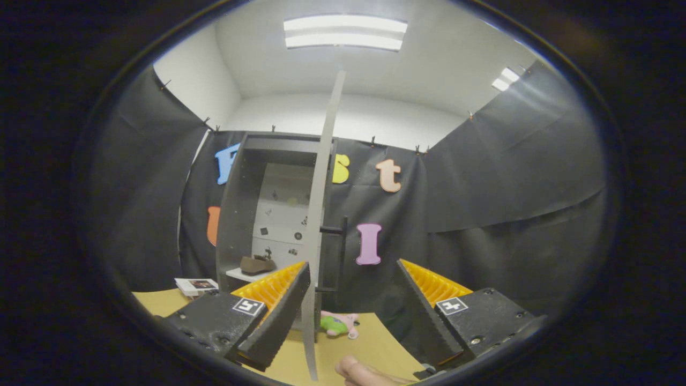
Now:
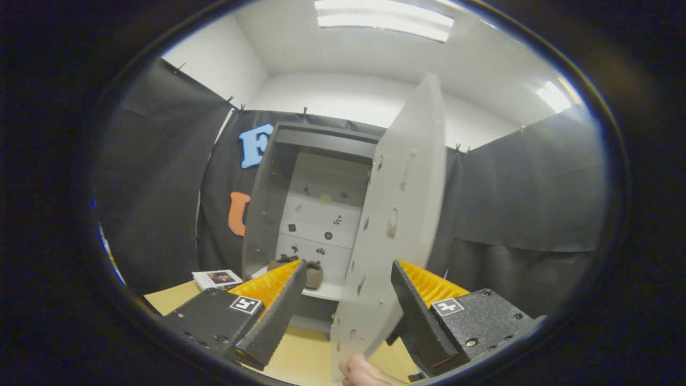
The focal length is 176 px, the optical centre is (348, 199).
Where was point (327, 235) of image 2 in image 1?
[296, 235]
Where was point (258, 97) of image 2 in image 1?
[231, 119]
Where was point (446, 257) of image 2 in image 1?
[424, 250]
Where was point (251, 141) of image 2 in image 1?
[225, 159]
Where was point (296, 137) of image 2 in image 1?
[263, 144]
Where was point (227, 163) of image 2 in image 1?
[204, 181]
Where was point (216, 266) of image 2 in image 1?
[197, 276]
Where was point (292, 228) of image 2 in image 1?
[264, 232]
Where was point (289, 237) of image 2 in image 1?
[262, 241]
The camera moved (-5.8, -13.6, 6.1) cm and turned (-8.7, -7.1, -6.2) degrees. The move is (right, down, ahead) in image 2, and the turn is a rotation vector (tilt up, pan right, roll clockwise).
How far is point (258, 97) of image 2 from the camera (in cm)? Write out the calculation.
In image 1: (231, 119)
Lens distortion: too large to triangulate
Depth ≈ 122.1 cm
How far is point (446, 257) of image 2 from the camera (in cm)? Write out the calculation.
In image 1: (424, 250)
Lens distortion: too large to triangulate
Depth ≈ 92.4 cm
